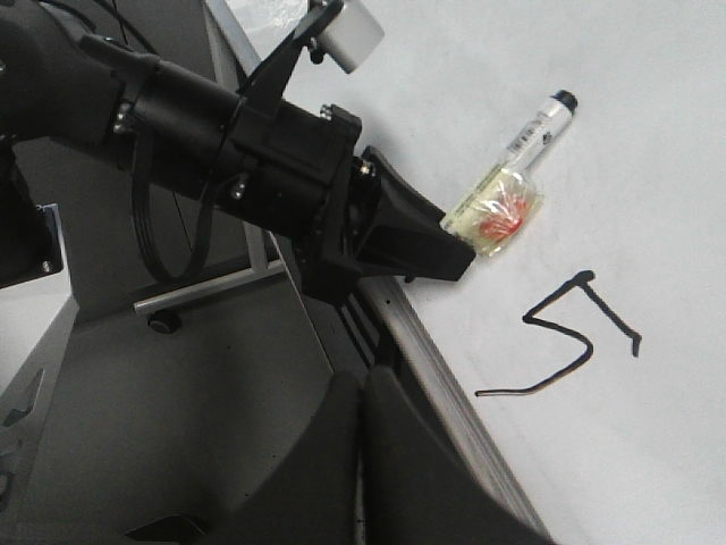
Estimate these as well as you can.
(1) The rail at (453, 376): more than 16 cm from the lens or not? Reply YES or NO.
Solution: YES
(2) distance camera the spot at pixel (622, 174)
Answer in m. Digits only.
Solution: 0.271
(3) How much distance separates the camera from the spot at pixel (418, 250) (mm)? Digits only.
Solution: 286
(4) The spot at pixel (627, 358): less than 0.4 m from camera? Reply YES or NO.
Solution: YES
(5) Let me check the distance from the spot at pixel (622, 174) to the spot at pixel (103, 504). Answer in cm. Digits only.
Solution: 125.8
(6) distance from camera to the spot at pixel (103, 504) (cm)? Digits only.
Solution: 117.6
